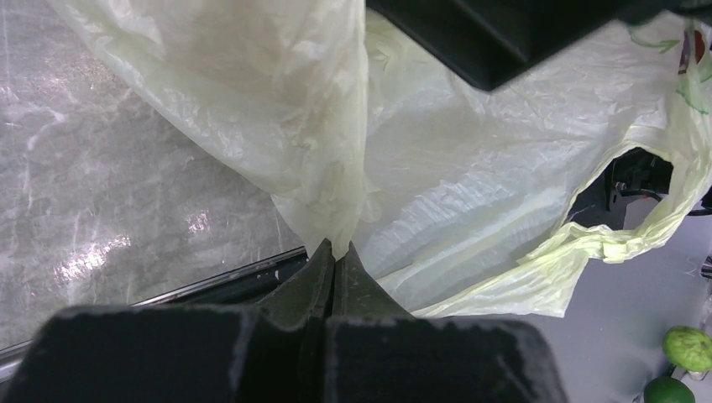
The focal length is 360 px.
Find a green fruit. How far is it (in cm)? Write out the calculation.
Position in the image: (686, 342)
Edges: (687, 327), (687, 369)
Span in pixels = 369 - 327 = 42 px
Actual span ≈ 7.4 cm
Distance from the camera = focal length · actual span / span in pixels = 360 · 7.4 / 42 = 63.4 cm
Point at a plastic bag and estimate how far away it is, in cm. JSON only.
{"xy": [478, 161], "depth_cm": 27.7}
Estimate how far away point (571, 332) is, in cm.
49.8
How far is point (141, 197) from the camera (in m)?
0.216
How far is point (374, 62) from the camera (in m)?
0.244
